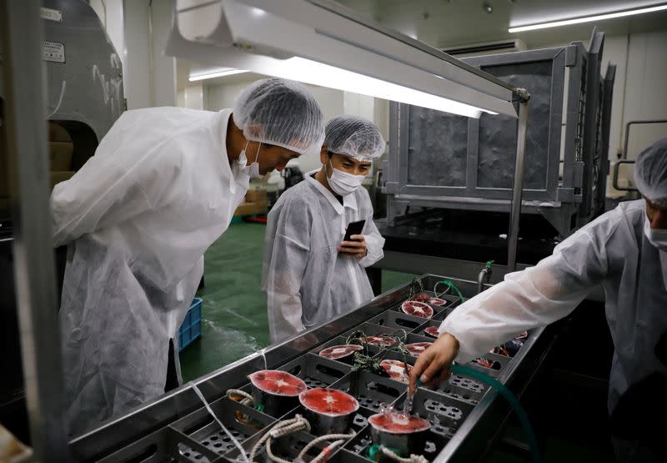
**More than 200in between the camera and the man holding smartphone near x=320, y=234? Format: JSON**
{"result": false}

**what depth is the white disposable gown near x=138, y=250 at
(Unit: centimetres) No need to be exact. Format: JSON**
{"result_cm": 190}

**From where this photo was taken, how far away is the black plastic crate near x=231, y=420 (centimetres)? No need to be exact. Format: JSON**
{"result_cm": 157}

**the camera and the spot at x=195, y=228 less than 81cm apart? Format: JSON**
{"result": false}

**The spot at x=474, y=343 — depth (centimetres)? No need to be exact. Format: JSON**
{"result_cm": 169}

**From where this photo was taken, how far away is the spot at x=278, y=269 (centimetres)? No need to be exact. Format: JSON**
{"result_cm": 232}

